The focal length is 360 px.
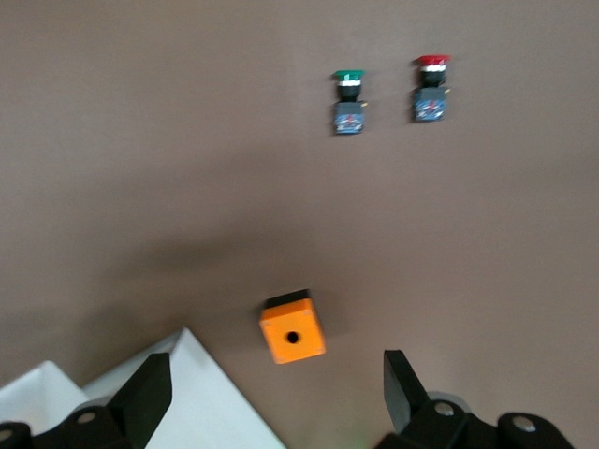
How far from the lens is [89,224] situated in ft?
1.771

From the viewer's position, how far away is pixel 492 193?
515mm

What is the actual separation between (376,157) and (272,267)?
22.4 cm

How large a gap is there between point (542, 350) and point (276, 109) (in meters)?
0.572

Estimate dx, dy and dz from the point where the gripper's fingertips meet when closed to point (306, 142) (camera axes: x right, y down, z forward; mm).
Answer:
(17, -175, 335)

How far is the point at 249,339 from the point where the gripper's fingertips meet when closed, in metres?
0.455

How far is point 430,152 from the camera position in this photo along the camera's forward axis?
0.499 m

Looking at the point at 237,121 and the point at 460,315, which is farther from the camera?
the point at 460,315

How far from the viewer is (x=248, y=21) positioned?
45.5 centimetres

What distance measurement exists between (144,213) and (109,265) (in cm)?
10.6

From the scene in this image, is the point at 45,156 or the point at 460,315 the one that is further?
the point at 460,315

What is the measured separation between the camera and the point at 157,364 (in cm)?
13.9

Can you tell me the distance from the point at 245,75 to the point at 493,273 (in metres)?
0.464

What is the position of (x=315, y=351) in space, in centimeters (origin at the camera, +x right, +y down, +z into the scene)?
(2.1, 18.3, 52.8)

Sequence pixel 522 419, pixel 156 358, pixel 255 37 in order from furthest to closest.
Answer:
pixel 255 37, pixel 156 358, pixel 522 419

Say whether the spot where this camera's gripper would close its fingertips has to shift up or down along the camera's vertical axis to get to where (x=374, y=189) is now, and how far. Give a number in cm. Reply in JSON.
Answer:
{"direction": "up", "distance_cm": 11.2}

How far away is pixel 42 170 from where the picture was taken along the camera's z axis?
1.692 feet

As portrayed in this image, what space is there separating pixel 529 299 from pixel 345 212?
1.067 feet

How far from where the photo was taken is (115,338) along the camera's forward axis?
0.597 meters

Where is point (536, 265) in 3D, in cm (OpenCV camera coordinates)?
(35.8, 6.0, 54.7)

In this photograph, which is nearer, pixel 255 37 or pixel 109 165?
pixel 255 37

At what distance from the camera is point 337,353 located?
60.0cm

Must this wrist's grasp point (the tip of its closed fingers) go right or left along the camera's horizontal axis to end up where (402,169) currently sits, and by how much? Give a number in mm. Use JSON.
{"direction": "right", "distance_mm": 153}

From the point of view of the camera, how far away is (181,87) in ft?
1.575

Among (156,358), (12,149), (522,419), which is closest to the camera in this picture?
(522,419)

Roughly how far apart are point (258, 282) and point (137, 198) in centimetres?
21.8

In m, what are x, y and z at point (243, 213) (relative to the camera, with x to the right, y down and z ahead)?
(-0.085, -0.018, 0.531)
